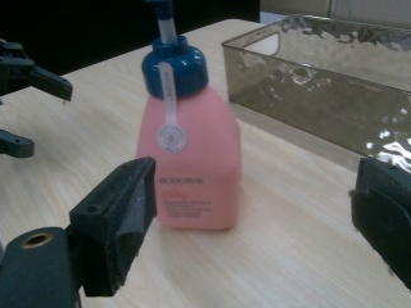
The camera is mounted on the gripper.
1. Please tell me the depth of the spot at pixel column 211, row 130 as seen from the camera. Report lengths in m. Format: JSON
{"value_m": 0.170}
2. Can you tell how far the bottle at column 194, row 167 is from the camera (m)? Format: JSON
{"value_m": 0.176}
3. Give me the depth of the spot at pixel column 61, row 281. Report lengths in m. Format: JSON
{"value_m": 0.051}
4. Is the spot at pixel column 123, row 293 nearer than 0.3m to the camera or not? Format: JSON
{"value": true}
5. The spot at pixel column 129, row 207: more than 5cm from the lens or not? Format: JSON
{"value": true}
